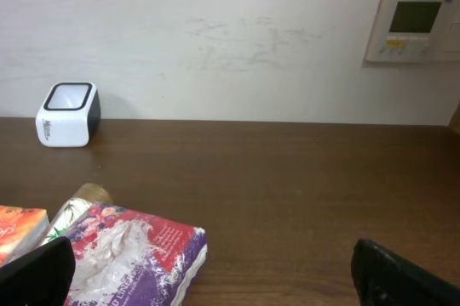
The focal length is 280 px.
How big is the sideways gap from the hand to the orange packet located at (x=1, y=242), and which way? Estimate: 18.1 centimetres left.
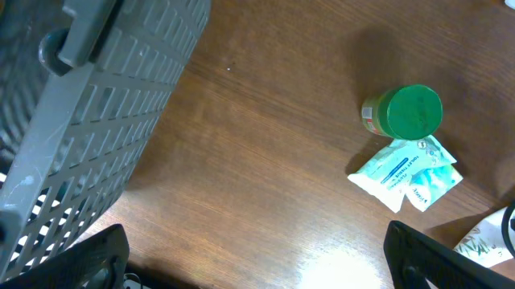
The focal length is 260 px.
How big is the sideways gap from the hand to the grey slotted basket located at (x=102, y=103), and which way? Estimate: 10.9 centimetres left.
